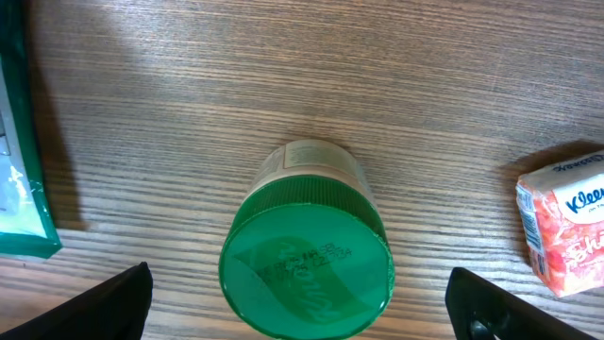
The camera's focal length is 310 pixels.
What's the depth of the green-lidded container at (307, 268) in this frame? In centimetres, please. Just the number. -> 10.9
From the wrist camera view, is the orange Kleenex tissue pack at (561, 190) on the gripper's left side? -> no
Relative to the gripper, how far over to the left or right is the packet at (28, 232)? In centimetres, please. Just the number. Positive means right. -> -17.7
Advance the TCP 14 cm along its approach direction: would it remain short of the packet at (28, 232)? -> no
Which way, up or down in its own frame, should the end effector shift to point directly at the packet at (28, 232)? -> down
